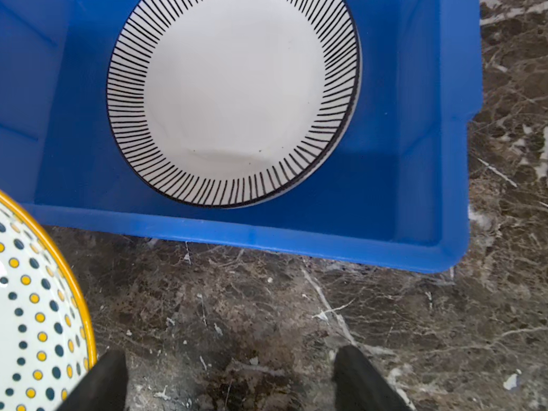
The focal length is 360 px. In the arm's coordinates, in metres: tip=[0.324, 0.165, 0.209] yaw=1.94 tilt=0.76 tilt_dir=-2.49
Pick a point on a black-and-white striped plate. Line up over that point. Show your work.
Black-and-white striped plate: pixel (237, 67)
Spot straight below the gripper: (293, 297)
Error right in the image ≈ -0.035 m
Error up in the image ≈ 0.171 m
Image right, in the arm's axes = (cos(yaw), sin(yaw)) = (cos(1.94), sin(1.94)) = (-0.361, 0.933)
Image up, in the arm's axes = (-sin(yaw), cos(yaw)) = (-0.933, -0.361)
Move = error right × image right + error up × image up = -0.035 × (-0.361, 0.933) + 0.171 × (-0.933, -0.361) = (-0.147, -0.094) m
New position = tip + move = (0.324, 0.165) + (-0.147, -0.094) = (0.177, 0.071) m
Length of the move = √((-0.147)² + (-0.094)²) = 0.174 m
Lined up already (within 0.02 m)? 0.174 ≥ 0.02, so no
